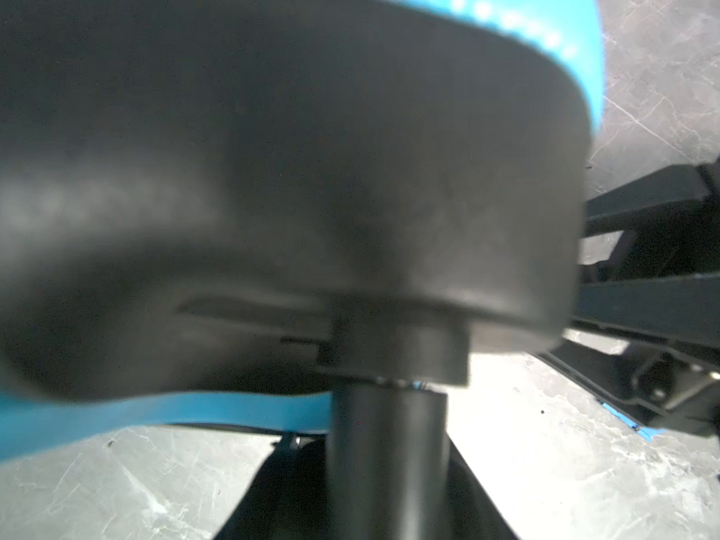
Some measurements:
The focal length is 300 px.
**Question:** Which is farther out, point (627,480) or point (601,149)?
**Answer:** Point (601,149).

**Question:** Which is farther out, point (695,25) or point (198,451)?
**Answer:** Point (695,25).

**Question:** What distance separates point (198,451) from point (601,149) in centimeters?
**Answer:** Approximately 44.8 cm.

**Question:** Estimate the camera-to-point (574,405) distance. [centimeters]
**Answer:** Approximately 25.7 cm.

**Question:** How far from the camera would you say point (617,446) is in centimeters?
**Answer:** Approximately 25.5 cm.

